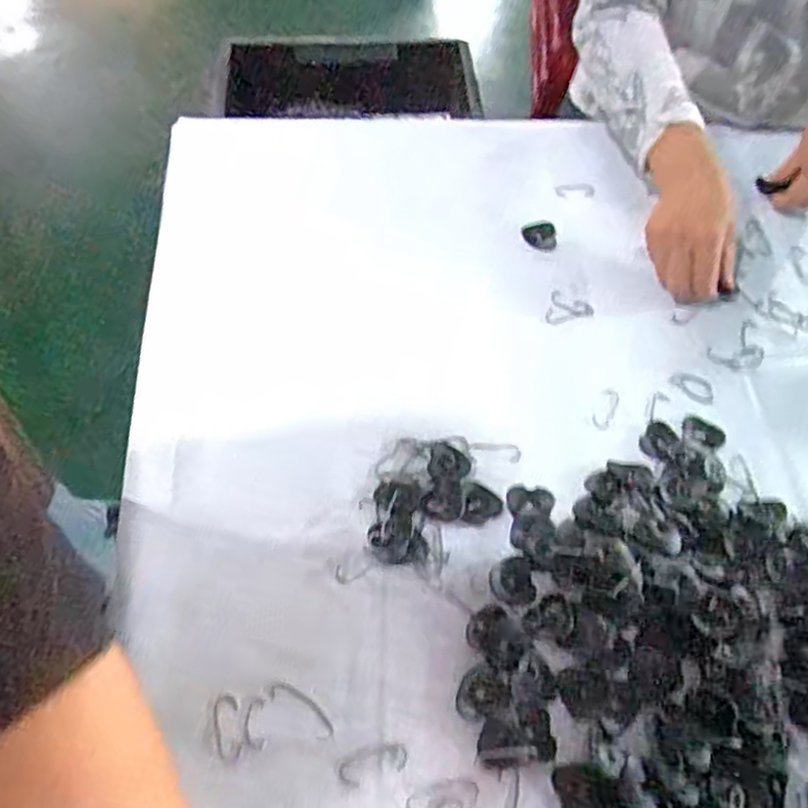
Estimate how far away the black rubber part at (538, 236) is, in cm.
72.0
